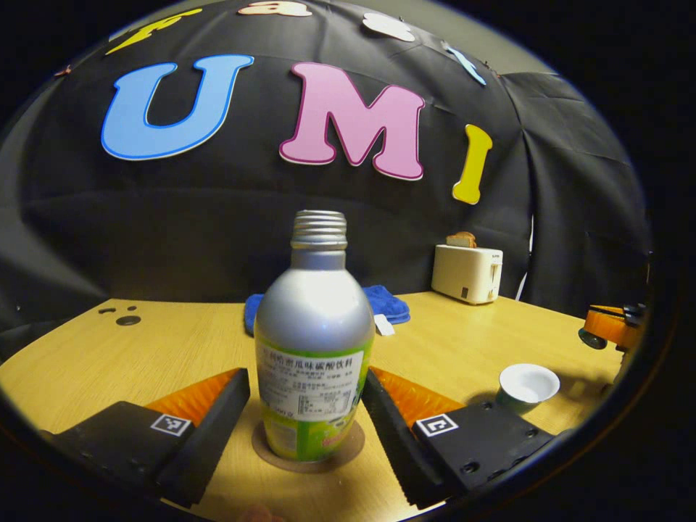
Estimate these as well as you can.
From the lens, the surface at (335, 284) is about 10.0 centimetres away.
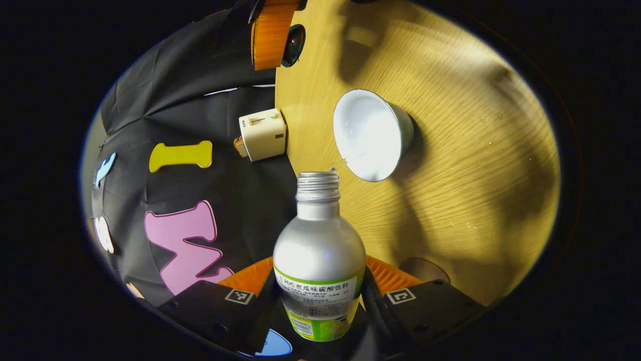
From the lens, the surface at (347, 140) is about 14.0 centimetres away.
